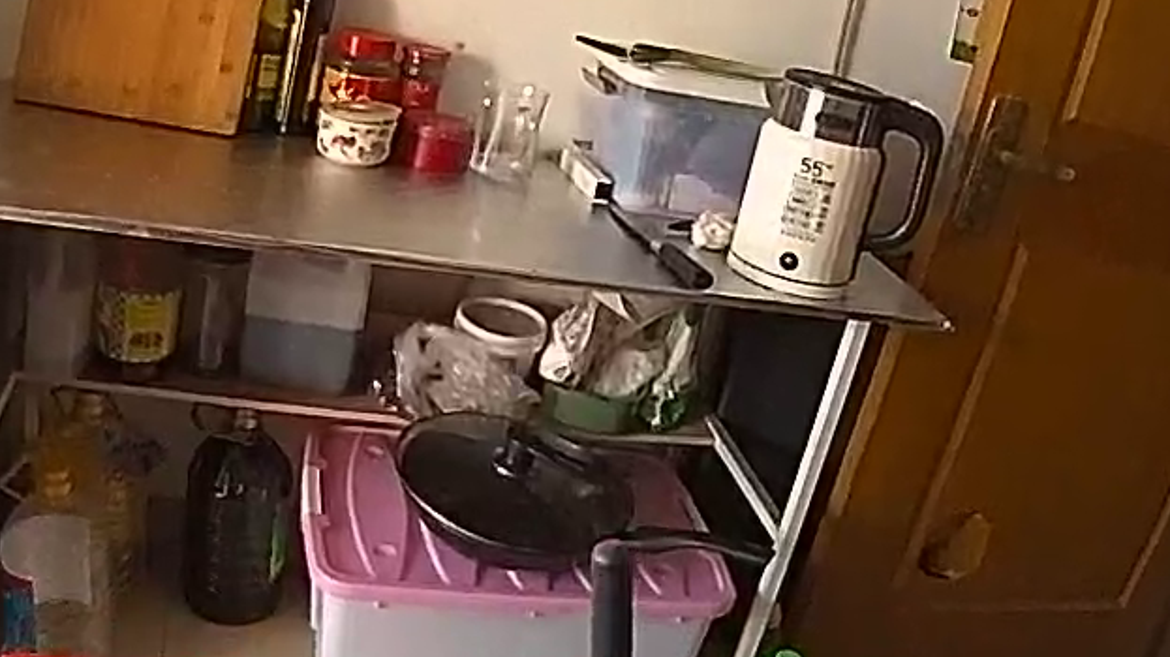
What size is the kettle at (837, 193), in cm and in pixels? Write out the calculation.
Real size ≈ 23.6 cm
Endpoints: (814, 290), (863, 87)
Apparent size = sqrt((863 - 814)^2 + (290 - 87)^2) = 209 px
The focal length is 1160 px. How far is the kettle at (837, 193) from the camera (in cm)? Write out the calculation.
Depth = focal length * real size / apparent size = 1160 * 23.6 / 209 = 131.0 cm
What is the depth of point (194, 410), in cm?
156.7
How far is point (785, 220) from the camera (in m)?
1.270
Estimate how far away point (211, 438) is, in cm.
159.2
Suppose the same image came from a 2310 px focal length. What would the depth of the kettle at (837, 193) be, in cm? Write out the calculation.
Depth = focal length * real size / apparent size = 2310 * 23.6 / 209 = 260.8 cm
